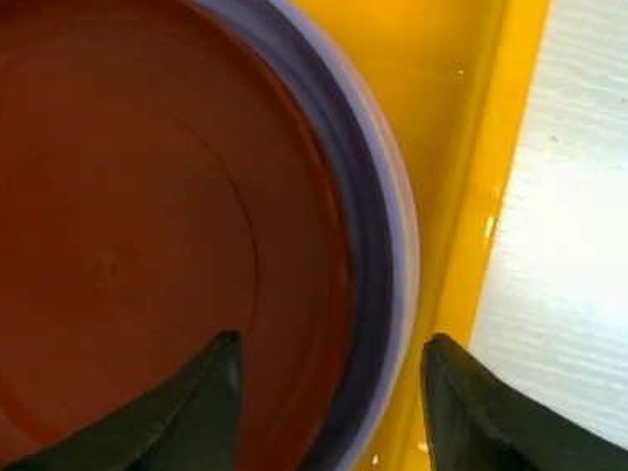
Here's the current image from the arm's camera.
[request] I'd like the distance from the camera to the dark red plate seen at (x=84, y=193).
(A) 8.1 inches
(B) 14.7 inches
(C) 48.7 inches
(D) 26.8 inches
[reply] (A)
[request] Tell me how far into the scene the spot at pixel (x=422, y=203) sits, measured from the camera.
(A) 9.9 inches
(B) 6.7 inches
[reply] (A)
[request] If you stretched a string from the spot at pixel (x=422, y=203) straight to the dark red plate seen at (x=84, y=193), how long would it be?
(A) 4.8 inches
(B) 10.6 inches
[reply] (A)
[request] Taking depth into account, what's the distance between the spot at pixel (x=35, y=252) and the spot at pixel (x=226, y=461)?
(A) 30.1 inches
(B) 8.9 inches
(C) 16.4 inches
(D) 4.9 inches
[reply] (D)
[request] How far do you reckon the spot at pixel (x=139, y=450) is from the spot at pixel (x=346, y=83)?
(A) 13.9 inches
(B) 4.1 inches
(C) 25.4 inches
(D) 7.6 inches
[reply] (B)
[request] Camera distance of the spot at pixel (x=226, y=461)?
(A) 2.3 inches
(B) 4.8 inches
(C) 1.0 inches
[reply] (B)
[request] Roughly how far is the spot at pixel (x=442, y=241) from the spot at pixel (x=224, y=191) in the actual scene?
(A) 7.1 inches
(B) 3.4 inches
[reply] (B)
